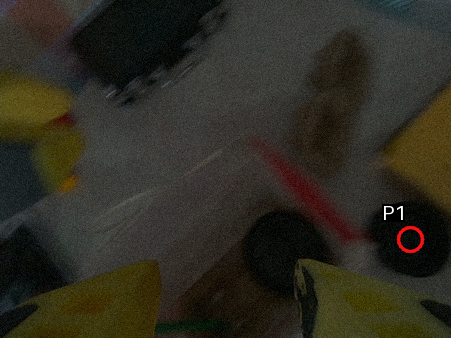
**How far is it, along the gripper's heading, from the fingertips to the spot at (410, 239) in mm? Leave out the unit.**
208

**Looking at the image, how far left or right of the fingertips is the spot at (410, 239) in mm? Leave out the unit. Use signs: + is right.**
237

